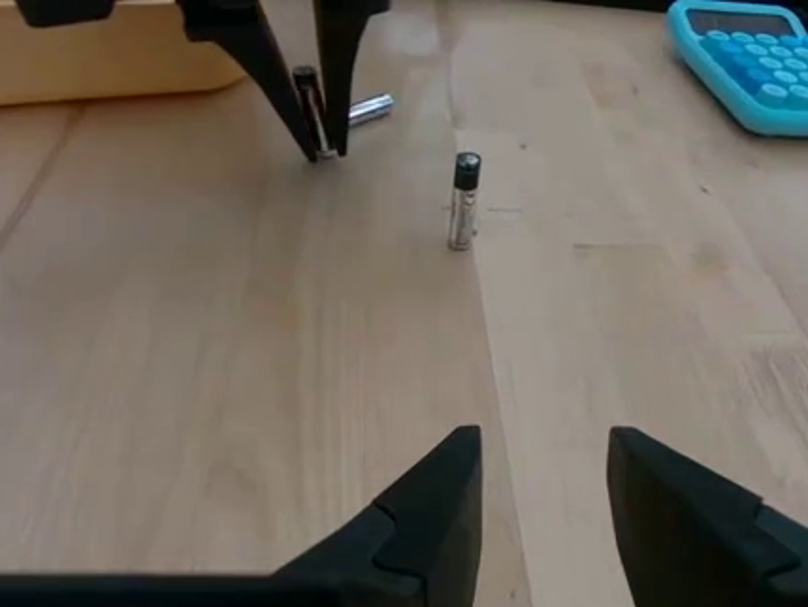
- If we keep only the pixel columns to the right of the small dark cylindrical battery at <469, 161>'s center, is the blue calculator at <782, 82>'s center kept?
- Yes.
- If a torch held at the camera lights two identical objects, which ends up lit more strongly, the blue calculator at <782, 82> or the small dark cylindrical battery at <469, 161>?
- The small dark cylindrical battery.
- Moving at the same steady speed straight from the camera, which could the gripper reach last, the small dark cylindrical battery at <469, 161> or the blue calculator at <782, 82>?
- The blue calculator.
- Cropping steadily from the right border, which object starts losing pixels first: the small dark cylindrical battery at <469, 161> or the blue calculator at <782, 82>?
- The blue calculator.
